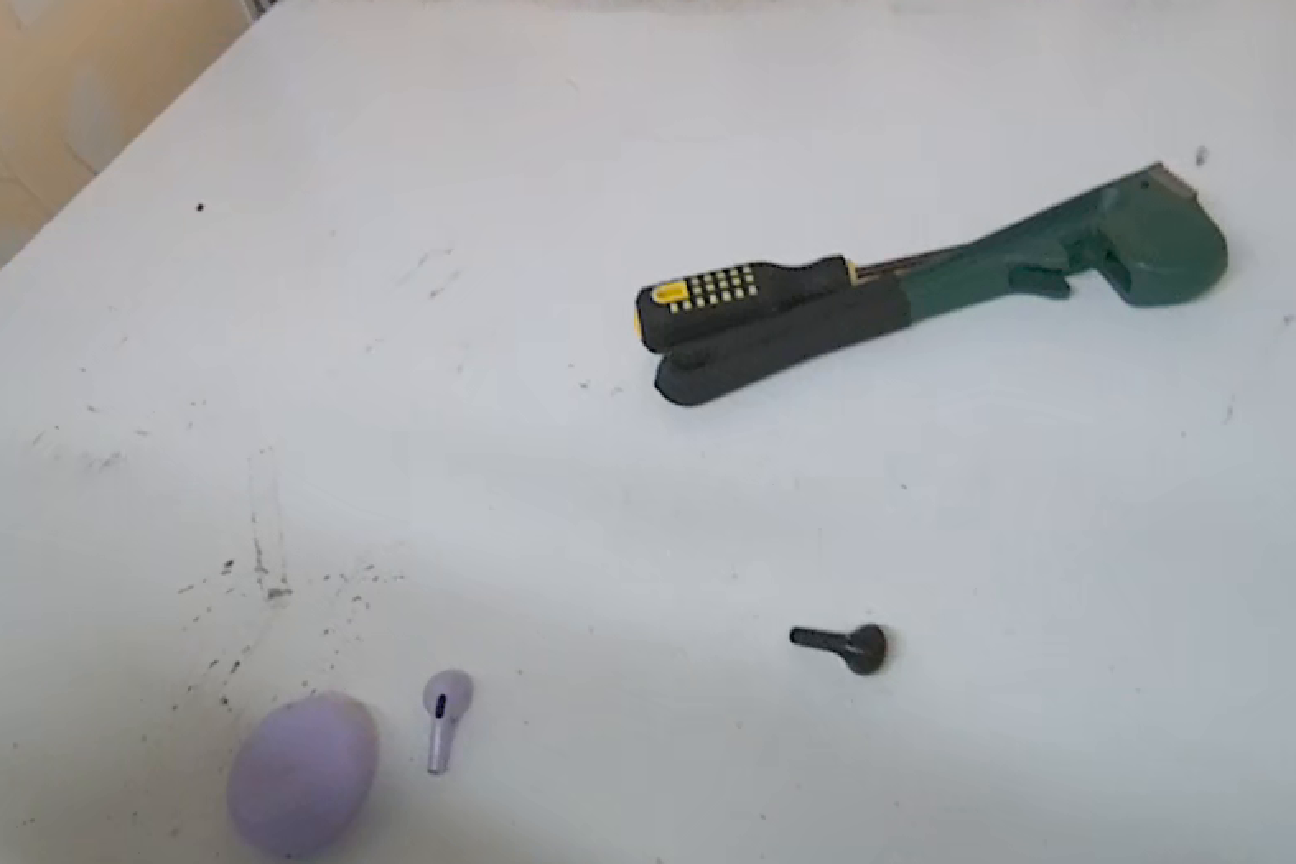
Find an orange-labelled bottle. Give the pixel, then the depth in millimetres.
Not in the image
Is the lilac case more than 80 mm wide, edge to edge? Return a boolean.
False
